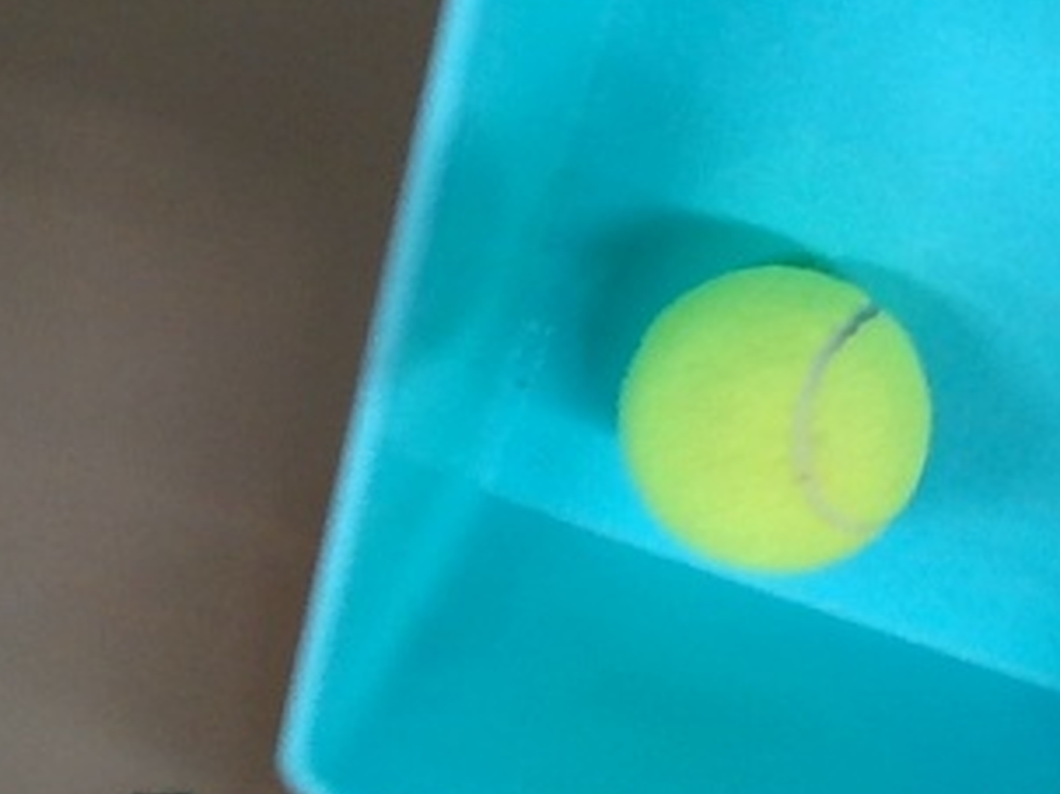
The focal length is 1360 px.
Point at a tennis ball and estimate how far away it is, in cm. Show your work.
Position in the image: (778, 421)
Endpoints: (665, 310), (883, 528)
Size in the image = √((883 − 665)² + (528 − 310)²) = 308 px
Physical size ≈ 6.4 cm
Depth = focal length × physical size / size in the image = 1360 × 6.4 / 308 = 28.3 cm
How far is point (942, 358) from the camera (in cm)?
32.5
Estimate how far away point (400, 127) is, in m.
0.31
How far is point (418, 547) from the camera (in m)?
0.33
